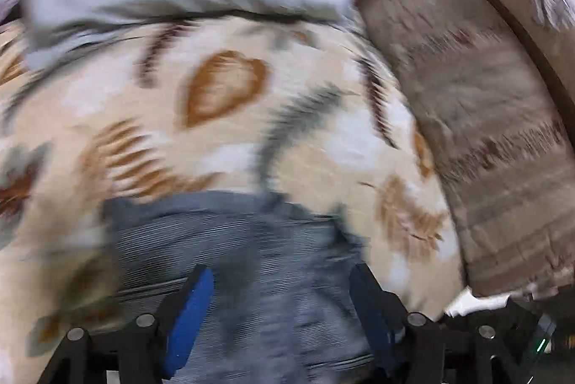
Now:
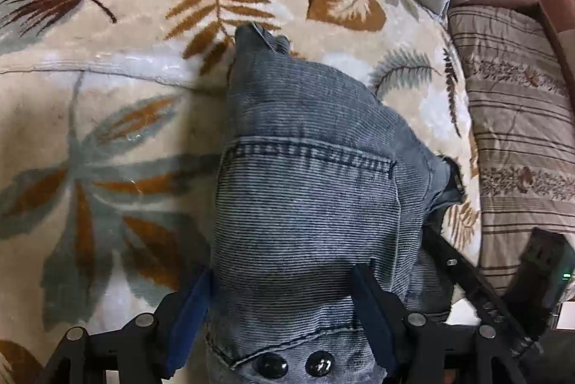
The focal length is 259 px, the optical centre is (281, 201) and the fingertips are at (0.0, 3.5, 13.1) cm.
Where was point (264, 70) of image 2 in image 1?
[118, 245]
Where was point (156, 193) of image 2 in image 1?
[105, 318]
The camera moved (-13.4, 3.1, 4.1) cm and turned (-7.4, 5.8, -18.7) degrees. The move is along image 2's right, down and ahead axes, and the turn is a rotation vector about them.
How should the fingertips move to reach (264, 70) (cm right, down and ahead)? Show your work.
Match in image 1: (118, 245)
Lens distortion: too large to triangulate
Depth by eye: about 11.2 cm
Right of the camera: about -0.8 cm
Down from the camera: about -6.2 cm
From the fingertips = (right, down, depth) - fingertips = (-0.8, -6.2, 11.2) - (0.0, 3.5, 13.1) = (-0.8, -9.7, -1.9) cm
Would closing now pinch that exact spot? no
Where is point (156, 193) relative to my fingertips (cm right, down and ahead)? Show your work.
Match in image 1: (105, 318)
Lens distortion: too large to triangulate
Depth by eye: about 13.5 cm
Right of the camera: about -7.1 cm
Down from the camera: about -0.4 cm
From the fingertips = (right, down, depth) - fingertips = (-7.1, -0.4, 13.5) - (0.0, 3.5, 13.1) = (-7.1, -3.9, 0.4) cm
Would closing now pinch that exact spot? no
